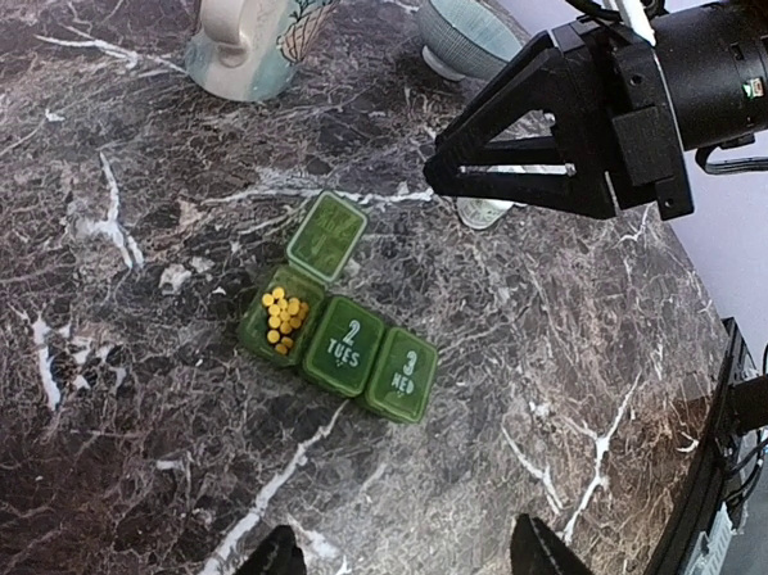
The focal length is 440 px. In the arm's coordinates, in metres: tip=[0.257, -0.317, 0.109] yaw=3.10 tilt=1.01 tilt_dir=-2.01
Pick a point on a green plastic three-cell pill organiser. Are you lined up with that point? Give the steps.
Green plastic three-cell pill organiser: pixel (321, 247)
Where the gripper would land if it went straight down: (290, 530)
Error right in the picture ≈ -0.002 m
Error up in the picture ≈ 0.123 m
Picture right, in the arm's axes = (cos(yaw), sin(yaw)) = (cos(3.10), sin(3.10)) = (-0.999, 0.042)
Picture up, in the arm's axes = (-sin(yaw), cos(yaw)) = (-0.042, -0.999)
Move = error right × picture right + error up × picture up = -0.002 × (-0.999, 0.042) + 0.123 × (-0.042, -0.999) = (-0.003, -0.123) m
Target = tip + move = (0.257, -0.317) + (-0.003, -0.123) = (0.254, -0.440) m
Length of the move = √((-0.003)² + (-0.123)²) = 0.123 m
Lined up (within 0.02 m)? 0.123 ≥ 0.02, so no
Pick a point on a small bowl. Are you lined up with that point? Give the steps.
Small bowl: pixel (455, 32)
Where the gripper would land if it went straight down: (290, 530)
Error right in the picture ≈ 0.071 m
Error up in the picture ≈ 0.340 m
Picture right, in the arm's axes = (cos(yaw), sin(yaw)) = (cos(3.10), sin(3.10)) = (-0.999, 0.042)
Picture up, in the arm's axes = (-sin(yaw), cos(yaw)) = (-0.042, -0.999)
Move = error right × picture right + error up × picture up = 0.071 × (-0.999, 0.042) + 0.340 × (-0.042, -0.999) = (-0.085, -0.337) m
Target = tip + move = (0.257, -0.317) + (-0.085, -0.337) = (0.172, -0.654) m
Length of the move = √((-0.085)² + (-0.337)²) = 0.348 m
Lined up (within 0.02 m)? 0.348 ≥ 0.02, so no
